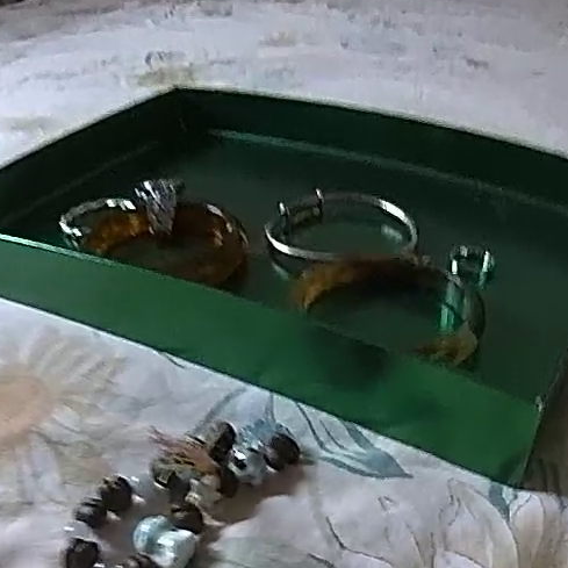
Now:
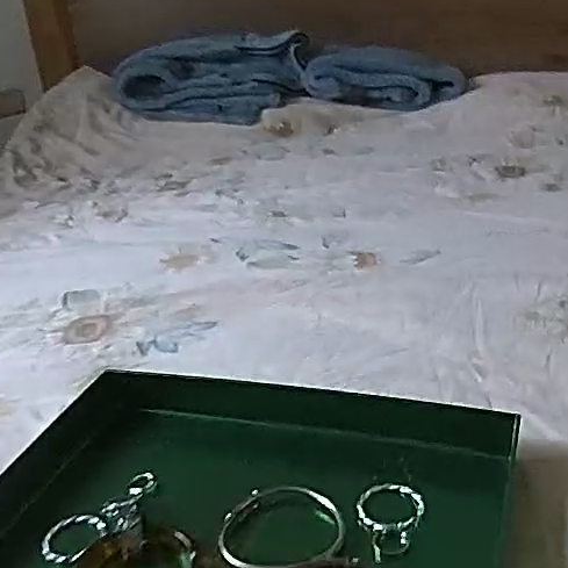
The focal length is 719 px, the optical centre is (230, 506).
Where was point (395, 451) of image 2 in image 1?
[487, 198]
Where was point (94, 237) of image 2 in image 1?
[192, 24]
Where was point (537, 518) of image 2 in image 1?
out of view
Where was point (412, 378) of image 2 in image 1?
hidden
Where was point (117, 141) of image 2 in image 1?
out of view
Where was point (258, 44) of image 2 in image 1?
out of view
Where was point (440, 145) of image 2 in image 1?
out of view
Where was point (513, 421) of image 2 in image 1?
out of view
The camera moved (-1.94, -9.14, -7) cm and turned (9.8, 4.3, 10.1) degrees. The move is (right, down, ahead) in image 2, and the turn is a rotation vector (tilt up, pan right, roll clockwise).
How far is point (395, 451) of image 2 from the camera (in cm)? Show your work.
Match in image 1: (487, 198)
Lens distortion: too large to triangulate
Depth ~ 45.1 cm
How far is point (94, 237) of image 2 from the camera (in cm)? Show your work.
Match in image 1: (192, 24)
Lens distortion: too large to triangulate
Depth ~ 94.3 cm
